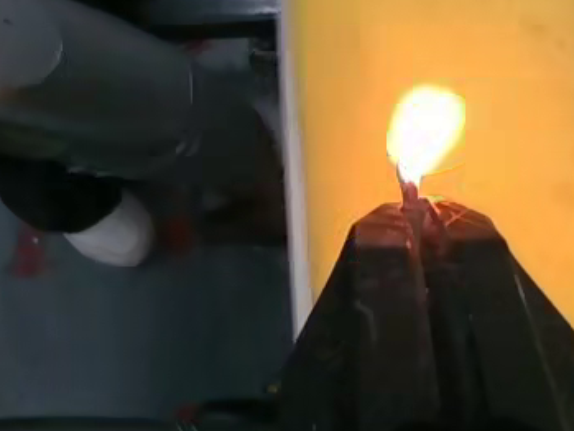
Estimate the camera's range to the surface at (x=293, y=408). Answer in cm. Somewhere near 6.4 cm.
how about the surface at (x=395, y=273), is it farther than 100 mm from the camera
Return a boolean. false
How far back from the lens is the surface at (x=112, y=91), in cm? It's roughly 42.0 cm from the lens.
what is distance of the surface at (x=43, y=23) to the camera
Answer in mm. 375 mm from the camera.
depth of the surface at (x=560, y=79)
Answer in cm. Its depth is about 17.3 cm.
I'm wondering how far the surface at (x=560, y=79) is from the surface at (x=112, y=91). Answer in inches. Somewhere around 12.3 in.
